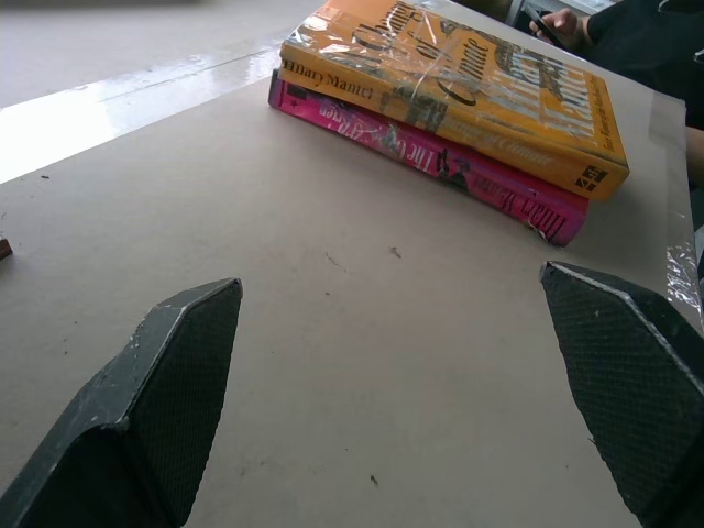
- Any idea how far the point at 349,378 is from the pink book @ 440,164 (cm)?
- Straight-line distance, the point at 349,378 to the pink book @ 440,164: 16.2 centimeters.
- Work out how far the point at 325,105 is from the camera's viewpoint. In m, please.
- The distance from the camera to the point at 325,105 is 0.274 meters.
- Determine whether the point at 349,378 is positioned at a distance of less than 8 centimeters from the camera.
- No
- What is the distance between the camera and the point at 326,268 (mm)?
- From where the picture was taken, the point at 326,268 is about 195 millimeters away.
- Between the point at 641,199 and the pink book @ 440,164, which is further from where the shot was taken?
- Looking at the pink book @ 440,164 and the point at 641,199, the one further back is the point at 641,199.
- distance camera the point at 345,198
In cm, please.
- The estimated depth of the point at 345,198 from the camera is 23.6 centimeters.
